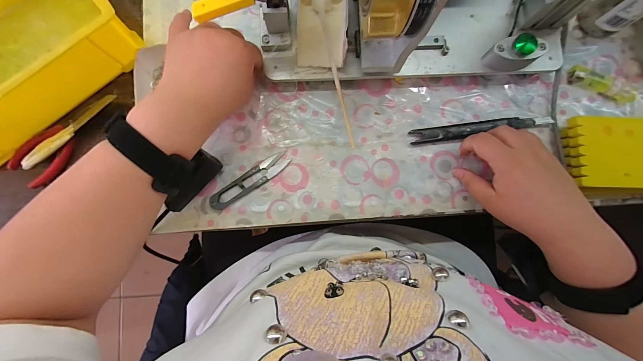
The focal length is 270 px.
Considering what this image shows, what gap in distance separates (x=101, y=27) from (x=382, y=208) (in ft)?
1.134

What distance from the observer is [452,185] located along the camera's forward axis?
12.74 inches

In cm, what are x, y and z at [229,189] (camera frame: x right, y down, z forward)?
(-10.6, 1.0, 31.9)

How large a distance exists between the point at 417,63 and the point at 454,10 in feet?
0.280

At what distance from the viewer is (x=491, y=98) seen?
33.6 cm

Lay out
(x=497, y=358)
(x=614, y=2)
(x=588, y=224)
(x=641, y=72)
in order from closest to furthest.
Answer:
(x=497, y=358)
(x=588, y=224)
(x=614, y=2)
(x=641, y=72)

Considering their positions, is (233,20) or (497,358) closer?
(497,358)

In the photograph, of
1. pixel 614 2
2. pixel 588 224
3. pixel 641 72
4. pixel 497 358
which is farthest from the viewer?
pixel 641 72

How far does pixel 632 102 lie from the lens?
1.085 feet

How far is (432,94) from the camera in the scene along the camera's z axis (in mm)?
336

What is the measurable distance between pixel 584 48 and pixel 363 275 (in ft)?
1.283

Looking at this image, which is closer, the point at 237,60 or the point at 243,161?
the point at 237,60

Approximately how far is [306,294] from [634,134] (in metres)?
0.748

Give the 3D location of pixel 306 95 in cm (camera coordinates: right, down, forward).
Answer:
(-1.8, -10.4, 33.5)

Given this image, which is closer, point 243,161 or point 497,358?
point 497,358

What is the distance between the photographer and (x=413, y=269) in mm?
246

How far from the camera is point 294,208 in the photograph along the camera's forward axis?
0.320 meters

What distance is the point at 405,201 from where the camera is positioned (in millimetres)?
324

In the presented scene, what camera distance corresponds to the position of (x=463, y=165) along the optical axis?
1.038 feet

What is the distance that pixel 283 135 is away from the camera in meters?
0.329

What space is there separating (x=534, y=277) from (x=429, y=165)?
0.148 m

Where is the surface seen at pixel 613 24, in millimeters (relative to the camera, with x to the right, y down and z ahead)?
(336, -179, 316)

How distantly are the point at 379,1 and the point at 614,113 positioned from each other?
34.6 cm
